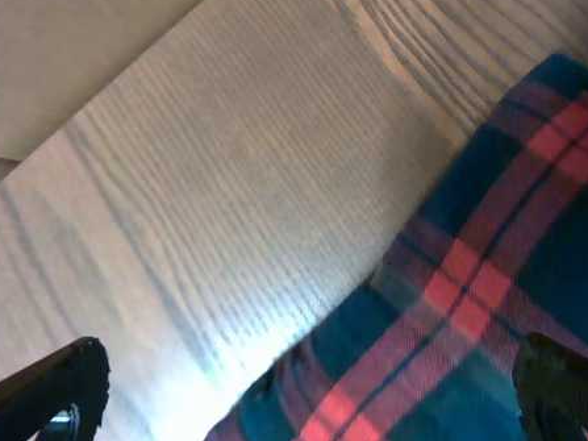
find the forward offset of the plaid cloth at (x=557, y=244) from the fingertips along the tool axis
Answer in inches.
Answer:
3.0in.
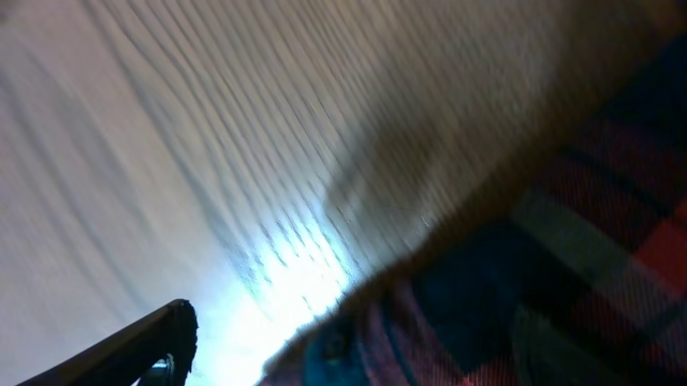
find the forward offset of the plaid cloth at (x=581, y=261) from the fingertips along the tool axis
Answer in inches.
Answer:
0.2in.
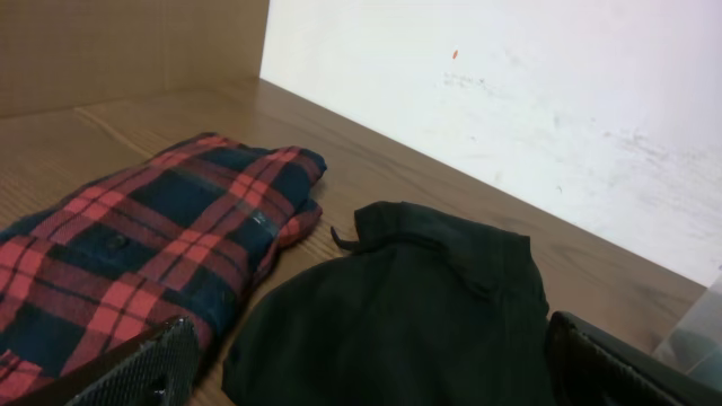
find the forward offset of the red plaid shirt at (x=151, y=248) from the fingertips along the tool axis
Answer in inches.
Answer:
5.1in.
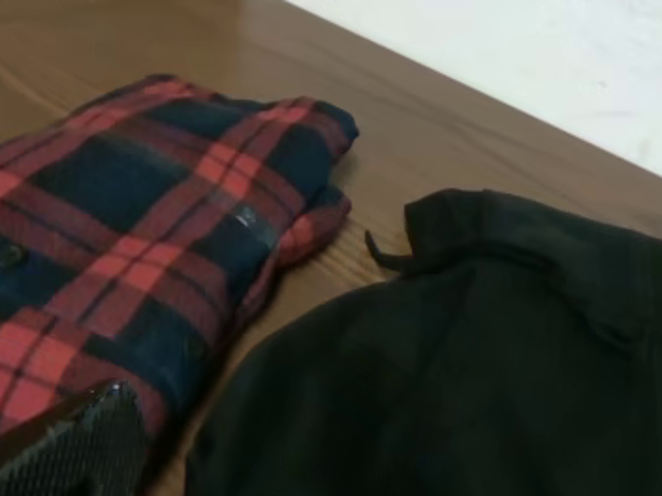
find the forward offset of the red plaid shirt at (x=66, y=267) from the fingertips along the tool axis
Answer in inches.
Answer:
5.1in.
